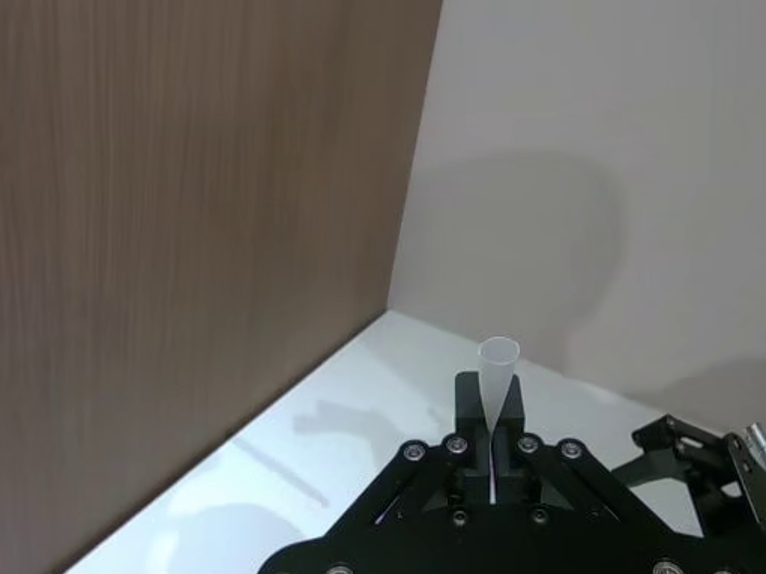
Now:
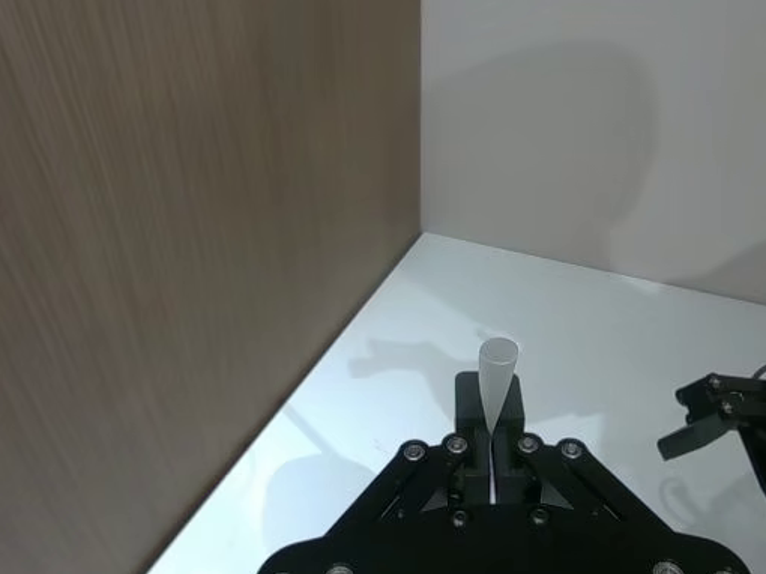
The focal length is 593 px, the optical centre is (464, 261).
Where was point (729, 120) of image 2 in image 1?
[691, 242]
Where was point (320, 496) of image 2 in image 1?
[238, 547]
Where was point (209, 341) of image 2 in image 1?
[161, 355]
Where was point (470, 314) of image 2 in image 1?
[424, 392]
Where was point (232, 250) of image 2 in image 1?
[207, 268]
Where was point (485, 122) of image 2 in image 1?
[467, 211]
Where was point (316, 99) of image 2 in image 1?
[316, 149]
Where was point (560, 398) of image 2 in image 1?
hidden
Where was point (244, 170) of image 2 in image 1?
[237, 194]
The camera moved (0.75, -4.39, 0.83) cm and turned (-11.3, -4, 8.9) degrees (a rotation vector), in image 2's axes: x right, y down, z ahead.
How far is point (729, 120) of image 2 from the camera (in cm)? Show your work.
Match in image 1: (691, 242)
Lens distortion: small
Corrected for the turn = (691, 242) rotated by (11.3, 4, -8.9) degrees = (733, 80)
Shift in y = 80 - 120 = -40 px
Pixels from centre = 80 - 261 = -181 px
Depth = (focal length * move down - pixels from centre * move ahead) / shift = (593 * (-4.39) - (-181) * 0.83) / (-40) = (-2603.27 - (-150.23)) / (-40) = -2453.04 / (-40) = 61.3 cm
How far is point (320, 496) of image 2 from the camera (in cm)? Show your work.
Match in image 1: (238, 547)
Lens distortion: small
Corrected for the turn = (238, 547) rotated by (11.3, 4, -8.9) degrees = (332, 435)
Shift in y = 435 - 496 = -61 px
Pixels from centre = 435 - 261 = 174 px
Depth = (focal length * move down - pixels from centre * move ahead) / shift = (593 * (-4.39) - 174 * 0.83) / (-61) = (-2603.27 - 144.42) / (-61) = -2747.69 / (-61) = 45.0 cm
